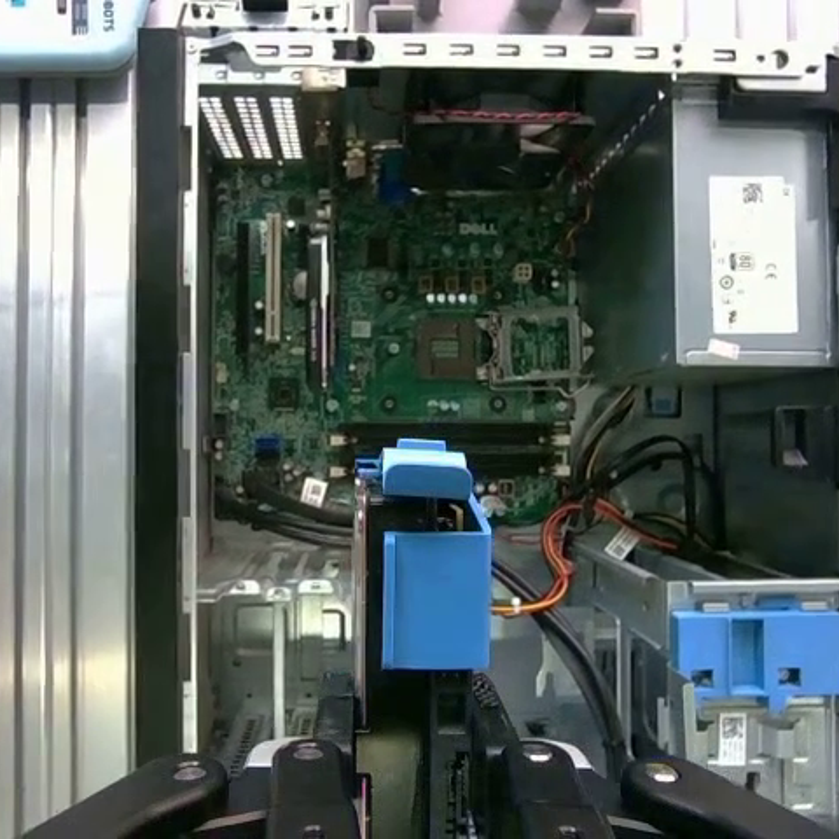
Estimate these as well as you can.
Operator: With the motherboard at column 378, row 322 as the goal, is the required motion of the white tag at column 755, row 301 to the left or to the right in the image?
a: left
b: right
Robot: a: left
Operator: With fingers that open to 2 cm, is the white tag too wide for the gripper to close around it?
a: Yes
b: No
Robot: a: Yes
